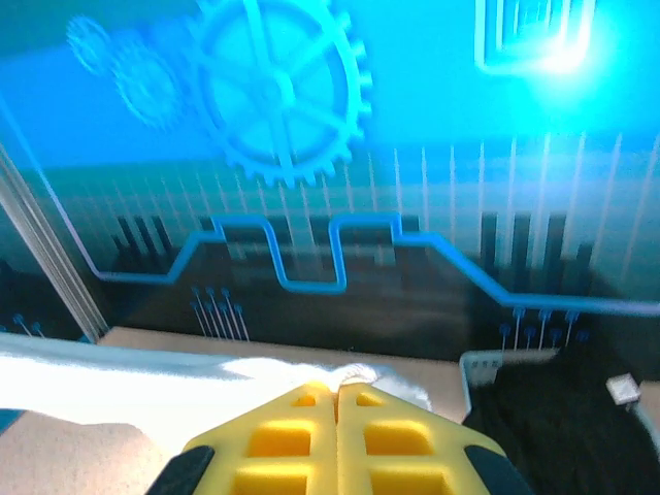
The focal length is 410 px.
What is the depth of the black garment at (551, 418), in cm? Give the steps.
Physical size ≈ 20.2 cm
Endpoints: (466, 418), (635, 418)
Size in pixels = 635 − 466 = 169 px
Distance from the camera = focal length × physical size / size in pixels = 410 × 20.2 / 169 = 49.0 cm
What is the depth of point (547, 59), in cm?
44.5
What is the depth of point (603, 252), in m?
0.54
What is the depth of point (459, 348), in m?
0.70
